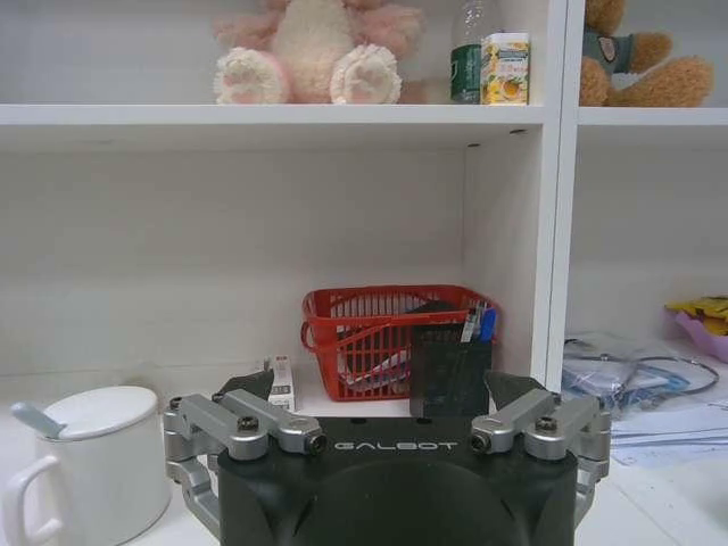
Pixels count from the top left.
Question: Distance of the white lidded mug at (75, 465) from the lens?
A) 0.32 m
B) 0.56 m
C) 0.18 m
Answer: A

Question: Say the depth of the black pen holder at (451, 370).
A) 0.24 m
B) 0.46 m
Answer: B

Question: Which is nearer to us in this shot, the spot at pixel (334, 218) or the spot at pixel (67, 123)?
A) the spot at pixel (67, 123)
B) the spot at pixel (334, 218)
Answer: A

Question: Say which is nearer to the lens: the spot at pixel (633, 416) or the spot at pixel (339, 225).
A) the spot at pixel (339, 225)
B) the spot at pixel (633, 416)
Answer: B

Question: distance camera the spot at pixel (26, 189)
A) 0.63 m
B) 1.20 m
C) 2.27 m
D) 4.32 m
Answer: A

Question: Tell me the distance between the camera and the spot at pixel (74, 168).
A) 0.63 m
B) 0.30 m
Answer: A

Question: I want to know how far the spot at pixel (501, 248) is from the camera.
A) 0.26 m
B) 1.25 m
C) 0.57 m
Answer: C

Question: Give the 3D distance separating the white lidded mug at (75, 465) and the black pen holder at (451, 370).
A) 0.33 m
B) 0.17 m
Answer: A

